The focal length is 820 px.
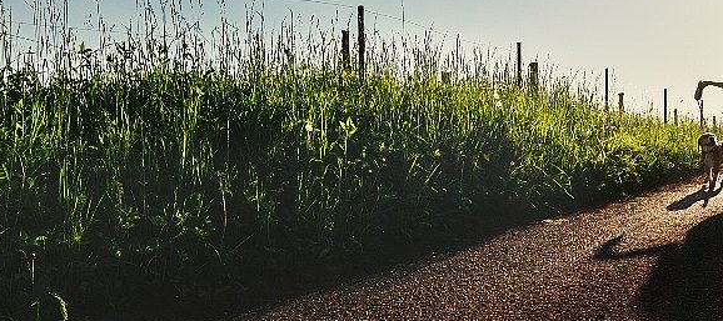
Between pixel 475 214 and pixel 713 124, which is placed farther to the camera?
pixel 713 124

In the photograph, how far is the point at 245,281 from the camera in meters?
5.61

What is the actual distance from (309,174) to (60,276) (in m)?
2.16

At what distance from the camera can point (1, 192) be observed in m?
5.15

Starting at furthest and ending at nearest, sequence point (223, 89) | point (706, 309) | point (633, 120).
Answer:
point (633, 120) → point (223, 89) → point (706, 309)

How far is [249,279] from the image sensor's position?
565cm

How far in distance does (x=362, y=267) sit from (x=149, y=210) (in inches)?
60.5

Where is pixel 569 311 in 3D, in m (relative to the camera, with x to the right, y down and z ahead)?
(1.20, 0.88, 4.67)

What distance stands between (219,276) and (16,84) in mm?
3424

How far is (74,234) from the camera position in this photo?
5068 mm

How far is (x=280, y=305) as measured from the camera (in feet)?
16.9

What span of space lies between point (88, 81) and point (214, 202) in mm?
3027

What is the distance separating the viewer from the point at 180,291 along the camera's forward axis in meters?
5.34

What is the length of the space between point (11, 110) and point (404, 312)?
4.19m

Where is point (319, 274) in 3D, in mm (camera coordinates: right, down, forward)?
(-287, 801, 5851)

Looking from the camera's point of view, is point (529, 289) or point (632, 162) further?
point (632, 162)

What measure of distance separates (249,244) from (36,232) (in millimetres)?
1403

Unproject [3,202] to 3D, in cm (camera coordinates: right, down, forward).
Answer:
(-215, 25, 519)

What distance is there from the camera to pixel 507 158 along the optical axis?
884 cm

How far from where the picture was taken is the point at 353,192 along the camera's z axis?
6836mm

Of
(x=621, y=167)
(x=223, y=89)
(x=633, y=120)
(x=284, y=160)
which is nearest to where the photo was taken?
(x=284, y=160)

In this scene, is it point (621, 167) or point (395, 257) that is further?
point (621, 167)

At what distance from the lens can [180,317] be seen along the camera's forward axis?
5.01 meters
